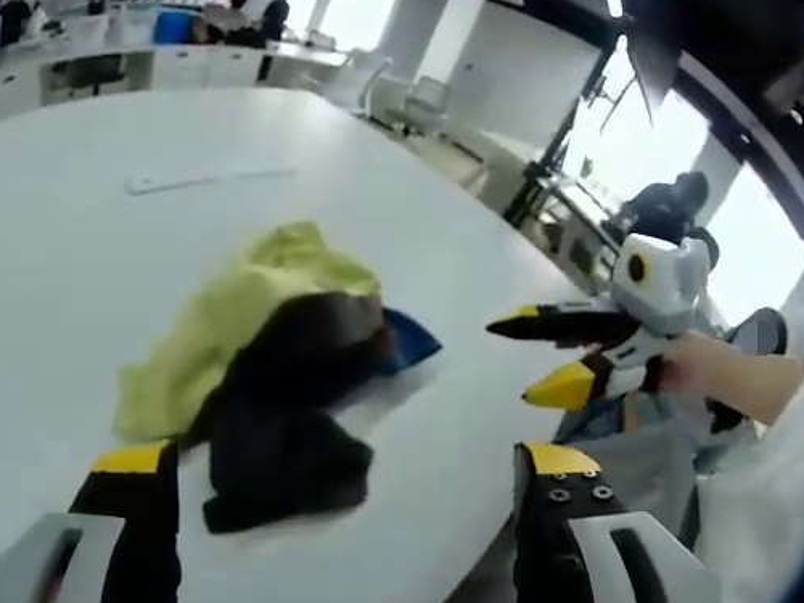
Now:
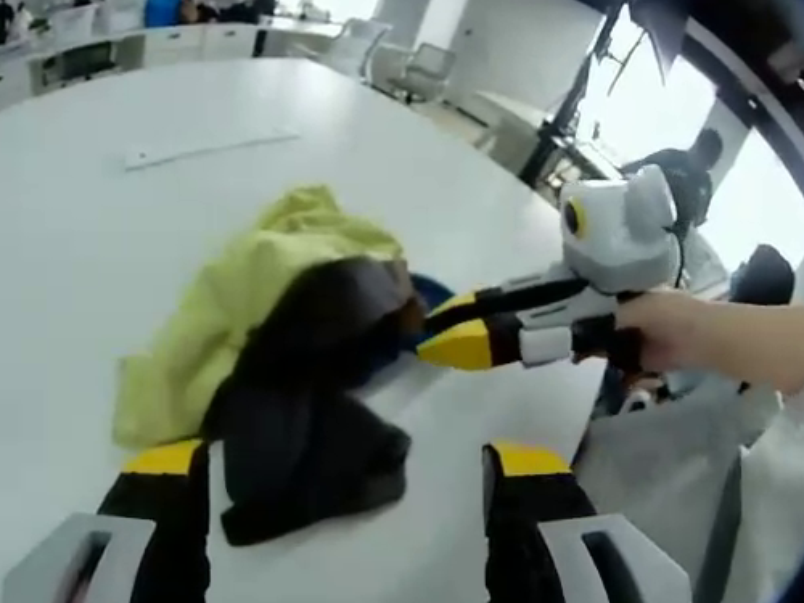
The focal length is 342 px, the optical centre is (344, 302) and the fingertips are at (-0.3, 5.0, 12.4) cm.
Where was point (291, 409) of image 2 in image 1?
[270, 419]
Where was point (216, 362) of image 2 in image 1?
[206, 375]
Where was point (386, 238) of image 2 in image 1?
[365, 274]
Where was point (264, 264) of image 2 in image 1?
[252, 294]
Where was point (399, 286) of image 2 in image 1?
[370, 319]
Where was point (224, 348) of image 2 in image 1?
[214, 363]
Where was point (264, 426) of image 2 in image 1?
[245, 432]
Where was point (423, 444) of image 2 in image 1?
[386, 458]
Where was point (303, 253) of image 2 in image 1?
[287, 285]
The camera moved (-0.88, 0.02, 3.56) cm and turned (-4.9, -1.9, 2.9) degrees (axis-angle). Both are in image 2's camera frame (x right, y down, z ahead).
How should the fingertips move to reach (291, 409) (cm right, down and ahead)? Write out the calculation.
Same point in image 1: (270, 419)
Lens distortion: too large to triangulate
Estimated depth: about 18.9 cm
Right of the camera: about -3.0 cm
Down from the camera: about 6.2 cm
Offset = (right, down, depth) - fingertips = (-3.0, 6.2, 18.9) - (-0.3, 5.0, 12.4) = (-2.7, 1.2, 6.5) cm
Between the fingers? no
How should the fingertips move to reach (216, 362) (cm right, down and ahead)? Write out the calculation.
Same point in image 1: (206, 375)
Lens distortion: too large to triangulate
Estimated depth: about 19.5 cm
Right of the camera: about -7.8 cm
Down from the camera: about 3.7 cm
Offset = (right, down, depth) - fingertips = (-7.8, 3.7, 19.5) - (-0.3, 5.0, 12.4) = (-7.5, -1.3, 7.1) cm
Between the fingers? no
